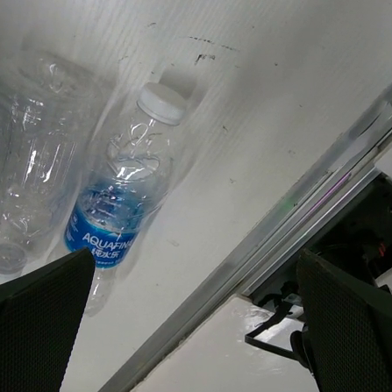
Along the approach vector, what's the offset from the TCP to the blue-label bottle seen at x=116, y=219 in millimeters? 80 mm.
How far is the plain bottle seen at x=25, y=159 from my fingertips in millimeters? 139 mm.
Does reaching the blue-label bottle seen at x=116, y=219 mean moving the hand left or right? Left.
